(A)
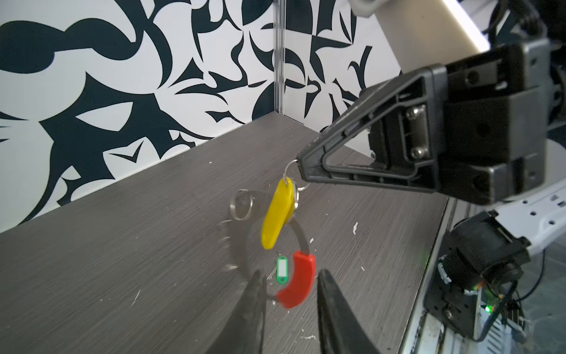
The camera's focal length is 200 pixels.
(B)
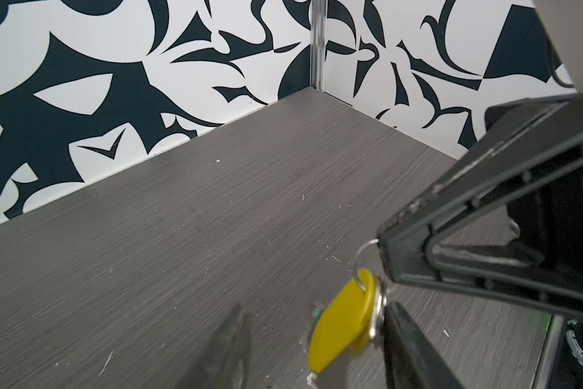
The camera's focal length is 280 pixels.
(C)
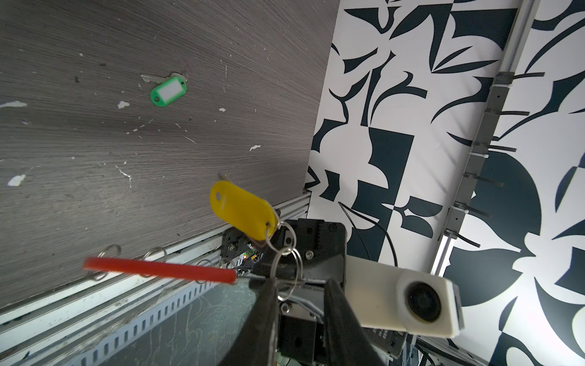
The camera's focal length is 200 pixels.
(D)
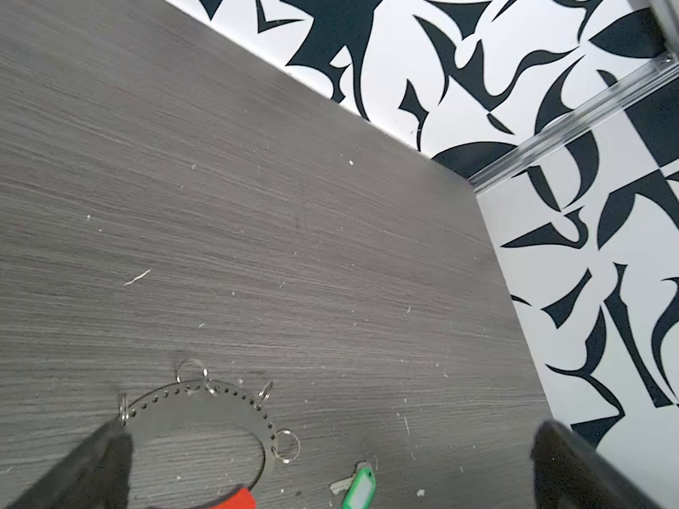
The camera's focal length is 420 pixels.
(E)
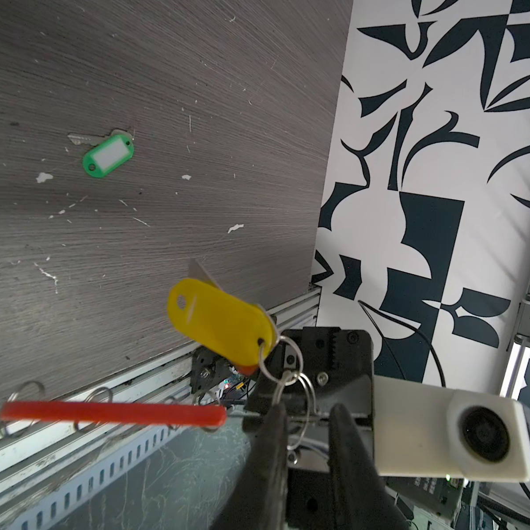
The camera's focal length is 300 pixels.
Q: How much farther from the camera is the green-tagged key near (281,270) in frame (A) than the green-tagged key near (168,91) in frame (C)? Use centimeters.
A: 12.4 cm
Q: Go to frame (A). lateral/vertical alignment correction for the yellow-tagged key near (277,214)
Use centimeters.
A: 0.7 cm left / 1.1 cm up
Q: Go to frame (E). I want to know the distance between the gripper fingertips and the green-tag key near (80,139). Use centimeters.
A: 28.7 cm
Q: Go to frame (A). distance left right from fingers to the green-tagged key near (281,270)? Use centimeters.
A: 1.4 cm left
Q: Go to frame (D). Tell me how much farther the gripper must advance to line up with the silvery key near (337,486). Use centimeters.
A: 15.9 cm
